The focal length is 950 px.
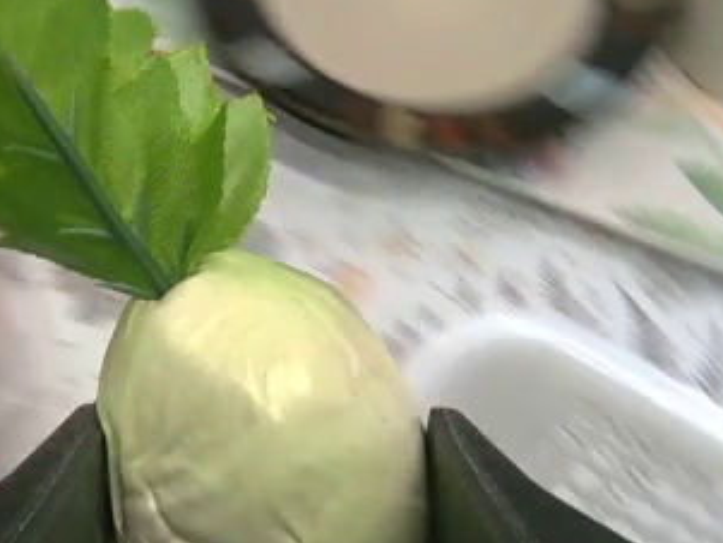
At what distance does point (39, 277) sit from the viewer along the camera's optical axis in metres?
0.379

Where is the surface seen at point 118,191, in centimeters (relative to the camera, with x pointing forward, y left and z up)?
(12.2, 3.2, 1.1)

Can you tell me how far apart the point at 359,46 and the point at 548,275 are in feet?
0.430

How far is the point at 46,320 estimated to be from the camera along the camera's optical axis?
37.0 centimetres

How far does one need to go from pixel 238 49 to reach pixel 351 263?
0.103 metres

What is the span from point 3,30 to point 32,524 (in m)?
0.056

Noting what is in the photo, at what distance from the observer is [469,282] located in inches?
15.60

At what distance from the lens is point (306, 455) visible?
11.9 cm

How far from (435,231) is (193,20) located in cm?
15.3

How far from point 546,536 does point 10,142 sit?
77mm

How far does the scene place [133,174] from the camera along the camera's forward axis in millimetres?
124

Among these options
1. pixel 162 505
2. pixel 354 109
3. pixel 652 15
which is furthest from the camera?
pixel 652 15

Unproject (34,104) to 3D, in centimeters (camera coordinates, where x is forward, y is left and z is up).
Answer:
(11.2, 3.9, 2.0)

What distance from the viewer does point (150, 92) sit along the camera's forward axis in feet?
0.409

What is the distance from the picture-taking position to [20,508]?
0.315 feet

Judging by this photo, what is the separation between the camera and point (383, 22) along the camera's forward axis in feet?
1.423

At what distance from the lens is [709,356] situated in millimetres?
390

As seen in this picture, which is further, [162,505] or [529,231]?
[529,231]

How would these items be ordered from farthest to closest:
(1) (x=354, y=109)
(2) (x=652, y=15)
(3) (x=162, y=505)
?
(2) (x=652, y=15) → (1) (x=354, y=109) → (3) (x=162, y=505)

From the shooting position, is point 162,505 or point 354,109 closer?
point 162,505

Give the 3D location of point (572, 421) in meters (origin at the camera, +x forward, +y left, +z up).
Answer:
(0.280, -0.061, -0.044)

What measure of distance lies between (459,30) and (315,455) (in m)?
0.346
